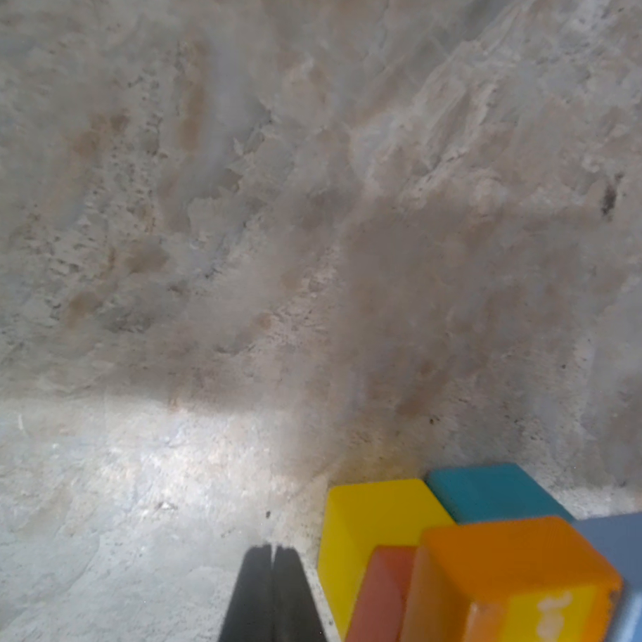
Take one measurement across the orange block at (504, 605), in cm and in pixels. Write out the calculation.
Physical size ≈ 3.2 cm
Edge pixels: (406, 605), (613, 605)
Size in the image = 613 − 406 = 207 px
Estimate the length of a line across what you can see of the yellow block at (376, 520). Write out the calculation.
Physical size ≈ 3.8 cm
Edge pixels: (320, 580), (417, 479)
Size in the image = √((417 − 320)² + (580 − 479)²) = 140 px
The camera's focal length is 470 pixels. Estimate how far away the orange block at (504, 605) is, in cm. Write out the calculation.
Distance from the camera = focal length × physical size ÷ size in the image = 470 × 3.2 ÷ 207 = 7.3 cm
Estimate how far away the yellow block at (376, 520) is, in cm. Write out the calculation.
Distance from the camera = focal length × physical size ÷ size in the image = 470 × 3.8 ÷ 140 = 12.8 cm
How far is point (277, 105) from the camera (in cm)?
10.1
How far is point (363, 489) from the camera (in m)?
0.131
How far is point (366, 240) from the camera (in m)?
0.113
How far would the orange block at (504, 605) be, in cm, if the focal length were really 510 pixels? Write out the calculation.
Distance from the camera = focal length × physical size ÷ size in the image = 510 × 3.2 ÷ 207 = 7.9 cm
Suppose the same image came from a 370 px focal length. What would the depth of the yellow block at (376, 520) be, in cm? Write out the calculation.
Distance from the camera = focal length × physical size ÷ size in the image = 370 × 3.8 ÷ 140 = 10.0 cm
